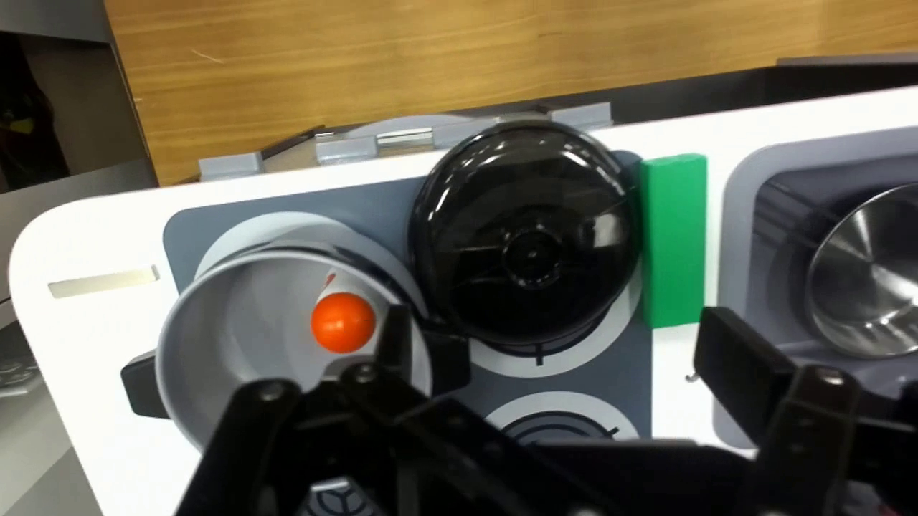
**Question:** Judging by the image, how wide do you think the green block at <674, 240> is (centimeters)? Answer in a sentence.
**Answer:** To fit around the green block at <674, 240>, the fingers should spread 3.1 cm.

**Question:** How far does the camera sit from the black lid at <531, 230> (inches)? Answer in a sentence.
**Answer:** The camera is separated from the black lid at <531, 230> by 10.4 in.

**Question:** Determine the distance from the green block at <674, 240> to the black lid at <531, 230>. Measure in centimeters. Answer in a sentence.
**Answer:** Between the green block at <674, 240> and the black lid at <531, 230>, the distance is 7.3 cm.

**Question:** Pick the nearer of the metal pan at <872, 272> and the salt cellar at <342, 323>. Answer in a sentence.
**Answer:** Between the metal pan at <872, 272> and the salt cellar at <342, 323>, the one that comes first in depth is the salt cellar.

